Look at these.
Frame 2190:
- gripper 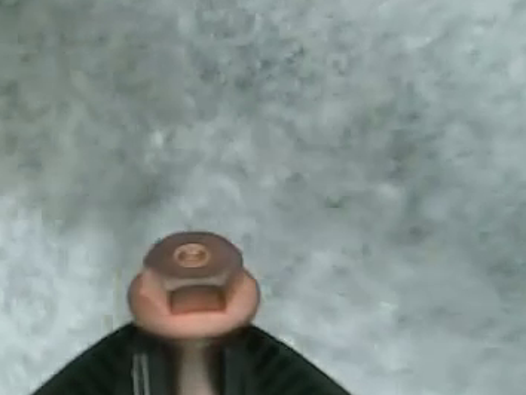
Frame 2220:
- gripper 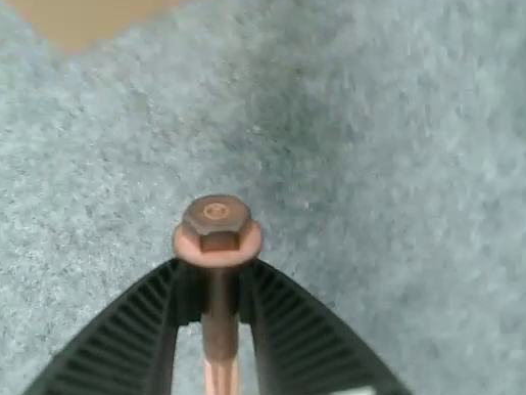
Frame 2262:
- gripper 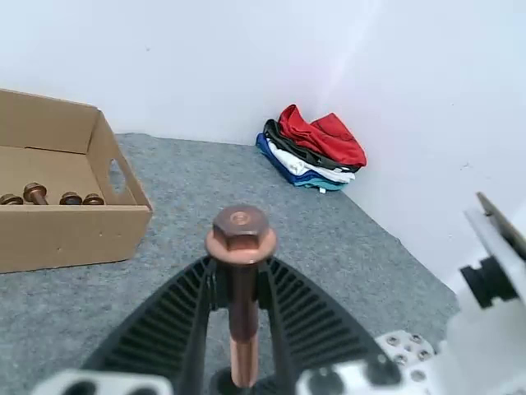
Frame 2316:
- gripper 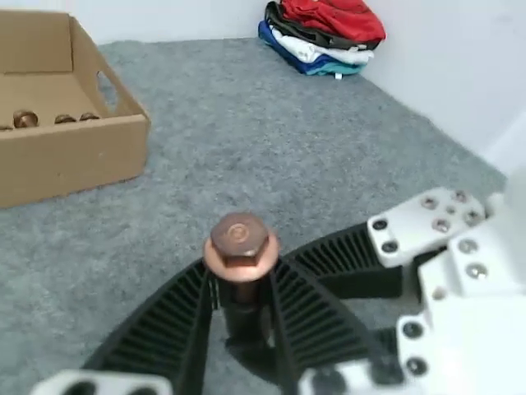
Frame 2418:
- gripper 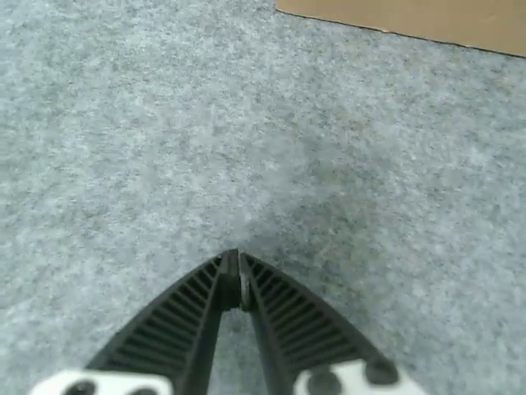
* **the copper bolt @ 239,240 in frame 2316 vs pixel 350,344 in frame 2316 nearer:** pixel 350,344 in frame 2316
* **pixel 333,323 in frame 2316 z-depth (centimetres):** 8.6
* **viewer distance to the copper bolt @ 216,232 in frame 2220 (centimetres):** 11.1
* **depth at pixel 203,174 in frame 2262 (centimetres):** 44.0
